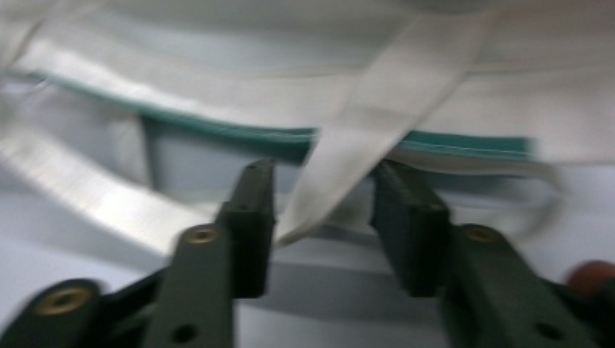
Query: Does the surface at (31, 248) or the surface at (184, 328) sit farther from the camera?
Result: The surface at (31, 248)
